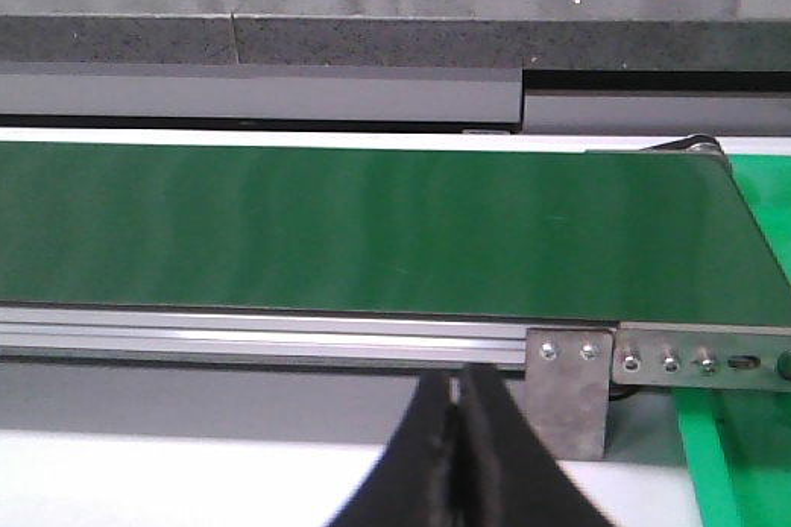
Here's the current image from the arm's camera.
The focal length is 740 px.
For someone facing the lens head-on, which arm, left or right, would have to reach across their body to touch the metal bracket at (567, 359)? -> Right.
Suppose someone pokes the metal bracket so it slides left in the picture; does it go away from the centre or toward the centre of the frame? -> Toward the centre.
